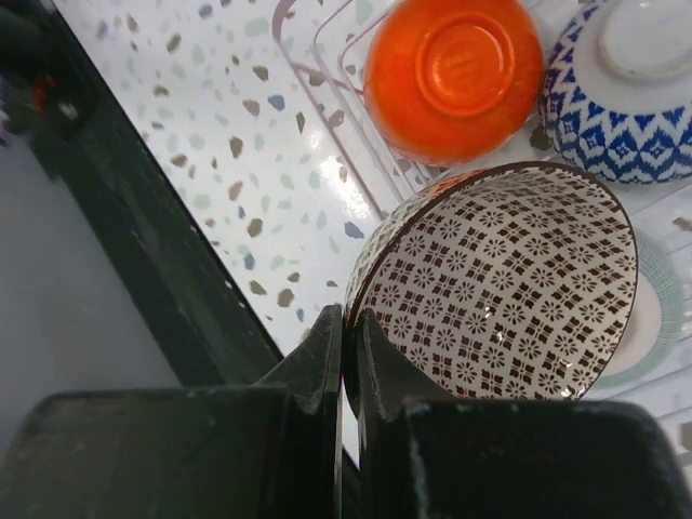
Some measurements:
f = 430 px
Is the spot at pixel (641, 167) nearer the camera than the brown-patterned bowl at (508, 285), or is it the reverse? The brown-patterned bowl at (508, 285).
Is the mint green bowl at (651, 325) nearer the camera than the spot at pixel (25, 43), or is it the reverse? The mint green bowl at (651, 325).
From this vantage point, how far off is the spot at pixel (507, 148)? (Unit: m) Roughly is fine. 0.31 meters.
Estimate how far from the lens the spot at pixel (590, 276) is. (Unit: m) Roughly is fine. 0.17 meters.
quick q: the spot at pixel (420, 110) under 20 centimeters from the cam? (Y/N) N.
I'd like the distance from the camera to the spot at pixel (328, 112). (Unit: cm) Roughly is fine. 36 centimeters.
